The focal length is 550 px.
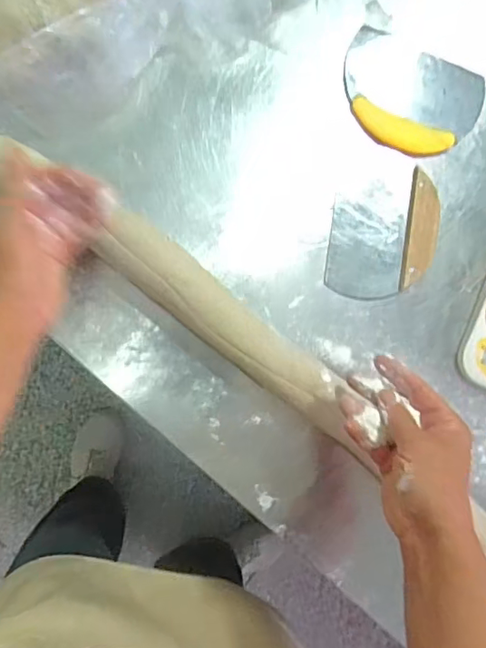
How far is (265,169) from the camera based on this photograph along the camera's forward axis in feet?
1.89

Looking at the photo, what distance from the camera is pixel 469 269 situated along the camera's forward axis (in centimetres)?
59.7

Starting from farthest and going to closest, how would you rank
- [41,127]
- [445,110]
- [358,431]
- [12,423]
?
1. [12,423]
2. [445,110]
3. [41,127]
4. [358,431]

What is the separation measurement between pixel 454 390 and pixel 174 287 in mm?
315

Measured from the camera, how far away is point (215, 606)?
0.64 m

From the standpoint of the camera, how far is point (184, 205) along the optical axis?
559 millimetres

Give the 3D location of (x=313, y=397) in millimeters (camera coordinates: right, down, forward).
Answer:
(66, 70, 513)

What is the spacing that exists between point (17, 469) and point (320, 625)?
809mm

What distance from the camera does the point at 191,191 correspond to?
56.1cm

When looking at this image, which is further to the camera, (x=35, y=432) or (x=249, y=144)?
(x=35, y=432)

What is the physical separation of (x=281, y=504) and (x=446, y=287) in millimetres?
289

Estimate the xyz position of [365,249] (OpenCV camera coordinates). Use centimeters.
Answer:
(12.8, -7.8, 57.1)

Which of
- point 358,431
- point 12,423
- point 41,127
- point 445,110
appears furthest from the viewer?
point 12,423

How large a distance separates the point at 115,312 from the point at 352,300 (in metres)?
0.24

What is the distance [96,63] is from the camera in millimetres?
498

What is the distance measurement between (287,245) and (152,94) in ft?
0.66

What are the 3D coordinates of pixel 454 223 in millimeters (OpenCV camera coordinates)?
(230, -109, 595)

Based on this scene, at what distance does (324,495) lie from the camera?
1.815 ft

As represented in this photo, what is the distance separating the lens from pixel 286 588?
129.3 cm

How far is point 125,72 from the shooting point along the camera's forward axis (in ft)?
1.66

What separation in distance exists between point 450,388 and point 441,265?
0.13m

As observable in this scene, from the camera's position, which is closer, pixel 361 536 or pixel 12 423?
pixel 361 536

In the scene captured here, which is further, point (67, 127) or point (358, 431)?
point (67, 127)
